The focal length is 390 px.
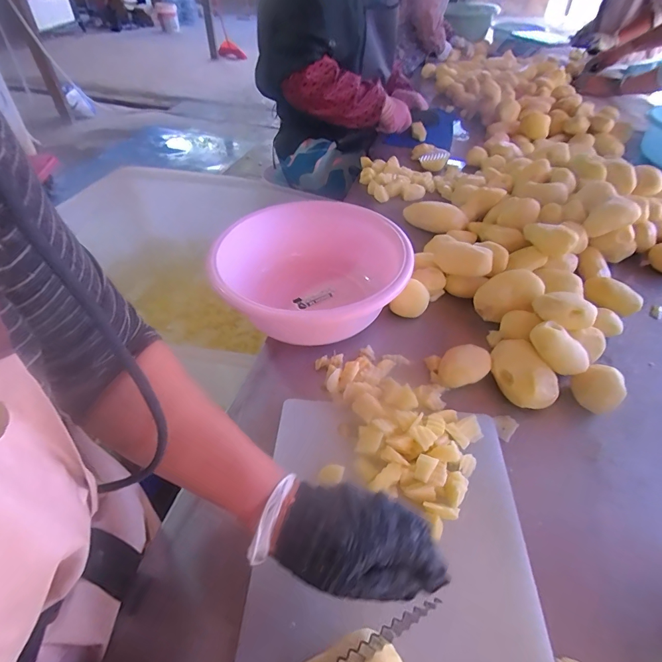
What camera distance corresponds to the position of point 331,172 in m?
1.17

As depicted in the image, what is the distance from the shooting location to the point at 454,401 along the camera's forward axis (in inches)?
19.78

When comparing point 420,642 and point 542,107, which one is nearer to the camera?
point 420,642

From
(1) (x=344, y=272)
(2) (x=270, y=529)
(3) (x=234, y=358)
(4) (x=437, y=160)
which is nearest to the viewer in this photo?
(2) (x=270, y=529)

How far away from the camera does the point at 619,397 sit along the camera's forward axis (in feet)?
1.49

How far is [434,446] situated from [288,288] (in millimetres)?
410

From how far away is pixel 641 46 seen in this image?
1.55 metres

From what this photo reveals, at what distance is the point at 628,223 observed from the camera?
609 millimetres

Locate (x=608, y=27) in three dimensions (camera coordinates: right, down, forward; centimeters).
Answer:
(124.5, -136.1, 172.7)

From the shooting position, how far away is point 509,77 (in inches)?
51.92

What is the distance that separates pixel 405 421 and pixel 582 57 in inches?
91.56

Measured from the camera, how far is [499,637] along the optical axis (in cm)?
31.6

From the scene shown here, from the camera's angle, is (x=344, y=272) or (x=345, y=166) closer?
(x=344, y=272)

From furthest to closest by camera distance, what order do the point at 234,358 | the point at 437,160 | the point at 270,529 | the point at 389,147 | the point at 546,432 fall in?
the point at 389,147
the point at 437,160
the point at 234,358
the point at 546,432
the point at 270,529

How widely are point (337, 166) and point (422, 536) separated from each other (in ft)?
3.60

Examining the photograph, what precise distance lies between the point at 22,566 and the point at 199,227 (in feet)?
4.46

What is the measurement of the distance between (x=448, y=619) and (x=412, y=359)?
0.30 m

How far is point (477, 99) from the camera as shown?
1212 mm

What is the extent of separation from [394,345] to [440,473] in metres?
0.20

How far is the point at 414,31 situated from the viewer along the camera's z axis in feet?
5.59

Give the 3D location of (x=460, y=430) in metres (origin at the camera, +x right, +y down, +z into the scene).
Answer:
(0.145, 0.111, 0.431)

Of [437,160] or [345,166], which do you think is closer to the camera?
[437,160]

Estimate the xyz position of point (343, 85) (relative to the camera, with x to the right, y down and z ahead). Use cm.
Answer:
(3.2, -59.9, 93.9)
